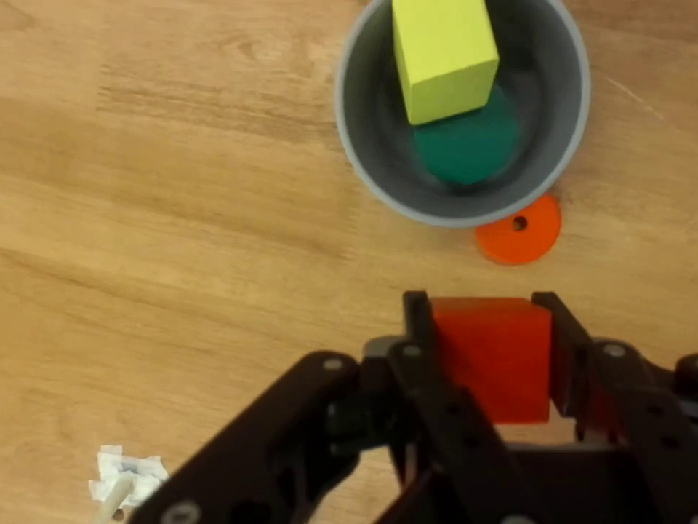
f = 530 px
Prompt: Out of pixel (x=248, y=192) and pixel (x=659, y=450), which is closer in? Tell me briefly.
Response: That would be pixel (x=659, y=450).

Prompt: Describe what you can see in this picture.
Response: My black gripper is holding a red block above a wooden surface, near a grey round container with a yellow block and a green piece inside, an orange disc with a hole, and a scrap of white material.

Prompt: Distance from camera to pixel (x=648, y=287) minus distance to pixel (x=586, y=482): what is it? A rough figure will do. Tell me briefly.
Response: Around 15 centimetres deeper.

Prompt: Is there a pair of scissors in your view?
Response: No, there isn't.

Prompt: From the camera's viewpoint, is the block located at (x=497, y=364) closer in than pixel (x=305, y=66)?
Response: yes

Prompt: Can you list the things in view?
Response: Red block, grey container, yellow block, green piece, orange disc, white scrap, black gripper

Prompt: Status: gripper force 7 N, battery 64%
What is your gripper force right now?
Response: 7 N

